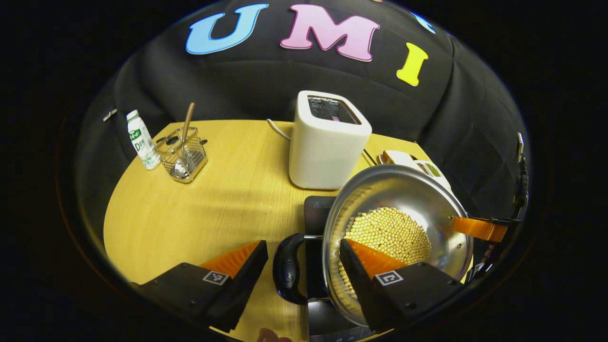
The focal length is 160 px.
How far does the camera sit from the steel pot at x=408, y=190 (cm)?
roughly 24.0 centimetres
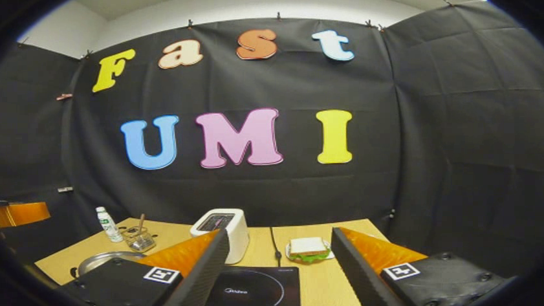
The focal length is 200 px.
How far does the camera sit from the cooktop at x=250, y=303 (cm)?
roughly 28.1 centimetres
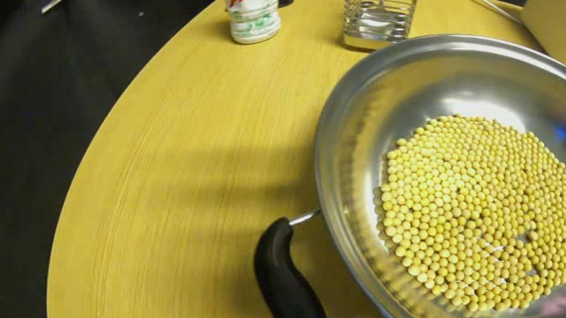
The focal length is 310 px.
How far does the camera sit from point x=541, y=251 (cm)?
roughly 14.5 centimetres
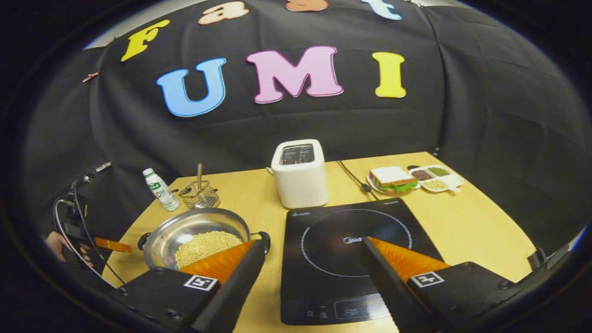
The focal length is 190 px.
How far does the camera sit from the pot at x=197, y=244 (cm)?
roughly 35.6 centimetres
